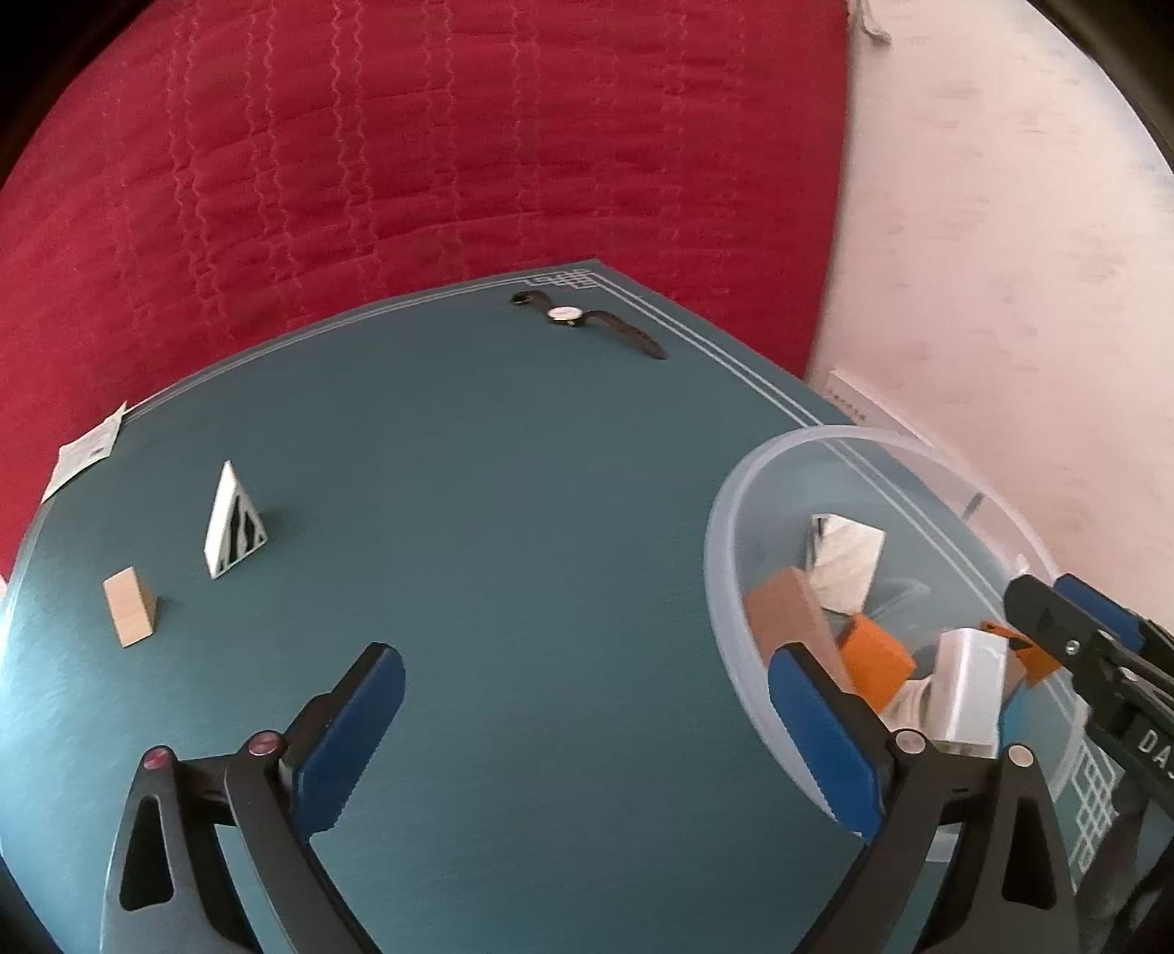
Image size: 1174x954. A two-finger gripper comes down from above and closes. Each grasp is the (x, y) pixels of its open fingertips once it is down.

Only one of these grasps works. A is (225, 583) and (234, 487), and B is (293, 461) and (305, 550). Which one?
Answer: A

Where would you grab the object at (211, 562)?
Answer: [[207, 525], [273, 519]]

